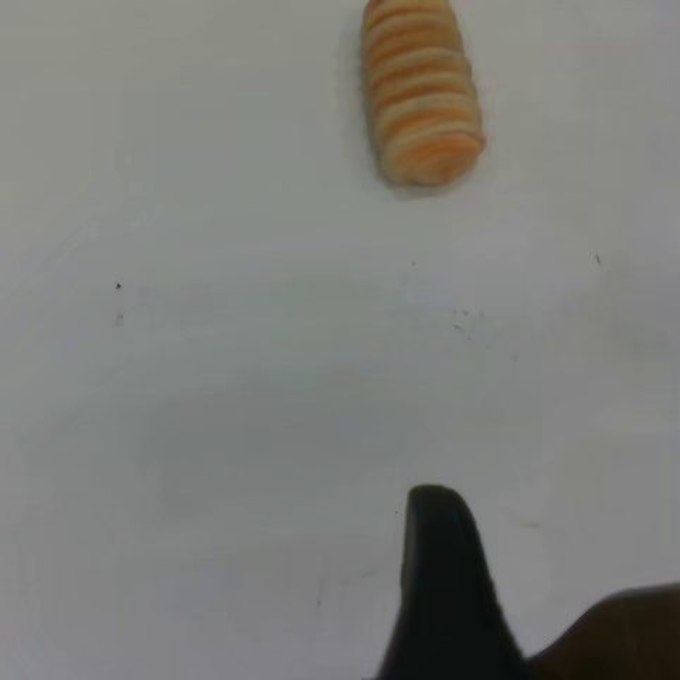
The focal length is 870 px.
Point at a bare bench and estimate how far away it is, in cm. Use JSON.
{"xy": [172, 427], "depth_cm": 45.7}
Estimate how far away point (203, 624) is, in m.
0.411
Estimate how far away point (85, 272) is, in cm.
50.3
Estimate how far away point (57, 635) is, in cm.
41.1
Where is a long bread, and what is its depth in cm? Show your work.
Location: (422, 92)
Opposite edges: (364, 100), (473, 82)
Span in the image = √((473 − 364)² + (100 − 82)²) = 110 px
Physical span ≈ 6.5 cm
Distance from the camera = focal length × physical span / span in the image = 870 × 6.5 / 110 = 51.4 cm
